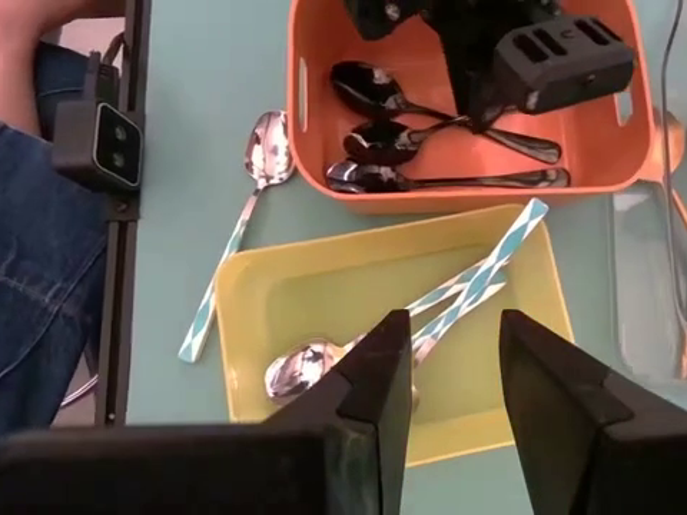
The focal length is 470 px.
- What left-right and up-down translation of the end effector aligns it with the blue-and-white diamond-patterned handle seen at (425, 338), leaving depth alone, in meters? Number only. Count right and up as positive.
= (-0.002, -0.092)
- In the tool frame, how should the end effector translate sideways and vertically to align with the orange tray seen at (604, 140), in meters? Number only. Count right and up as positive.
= (0.114, 0.021)
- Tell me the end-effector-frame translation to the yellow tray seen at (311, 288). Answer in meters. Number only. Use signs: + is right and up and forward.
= (-0.076, -0.071, 0.183)
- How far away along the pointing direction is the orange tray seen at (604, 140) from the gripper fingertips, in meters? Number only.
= 0.210
